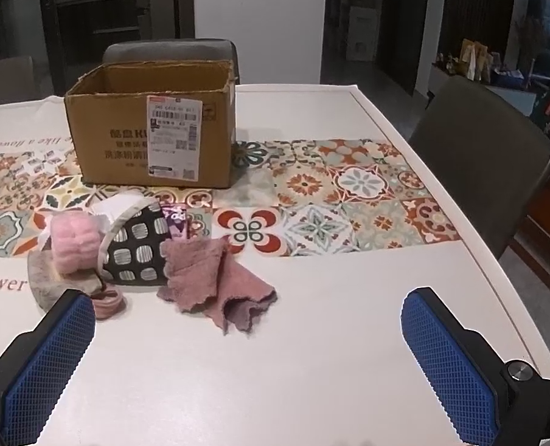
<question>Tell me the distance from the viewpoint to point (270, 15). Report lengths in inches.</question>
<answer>57.5</answer>
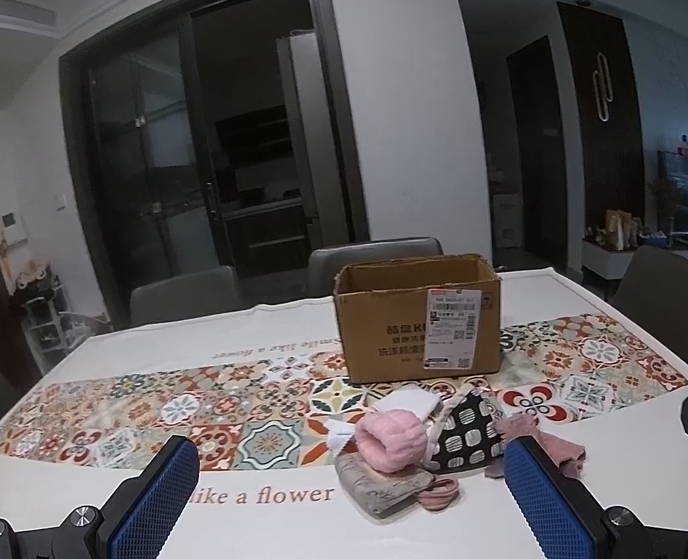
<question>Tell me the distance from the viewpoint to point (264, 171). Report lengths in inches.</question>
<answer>147.4</answer>
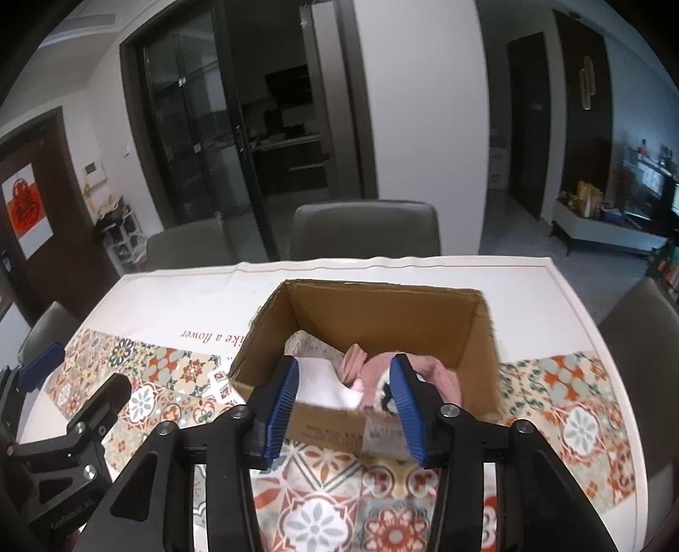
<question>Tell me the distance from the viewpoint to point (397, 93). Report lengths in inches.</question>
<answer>36.3</answer>
